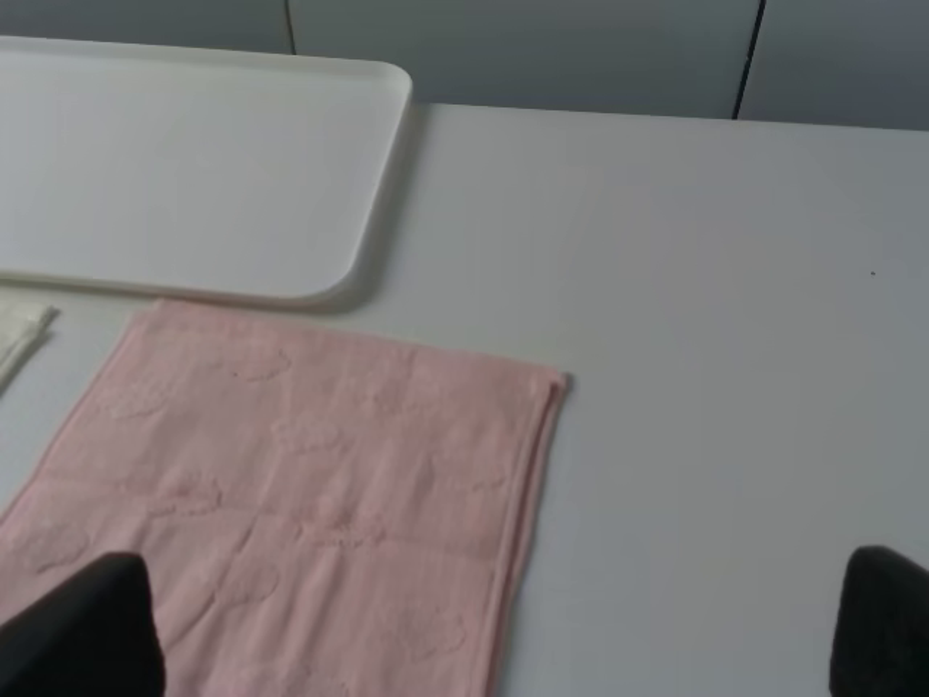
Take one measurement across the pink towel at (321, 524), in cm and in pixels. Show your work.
Physical size ~ 24.2 cm
Endpoints: (35, 474), (525, 560)
Size in the image = sqrt((525 - 35)**2 + (560 - 474)**2) = 497 px
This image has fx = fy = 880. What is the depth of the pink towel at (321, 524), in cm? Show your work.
Depth = focal length * physical size / size in the image = 880 * 24.2 / 497 = 42.8 cm
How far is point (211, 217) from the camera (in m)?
0.561
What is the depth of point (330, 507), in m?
0.423
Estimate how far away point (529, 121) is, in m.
0.633
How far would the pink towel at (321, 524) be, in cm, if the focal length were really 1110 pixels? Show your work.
Depth = focal length * physical size / size in the image = 1110 * 24.2 / 497 = 54.0 cm
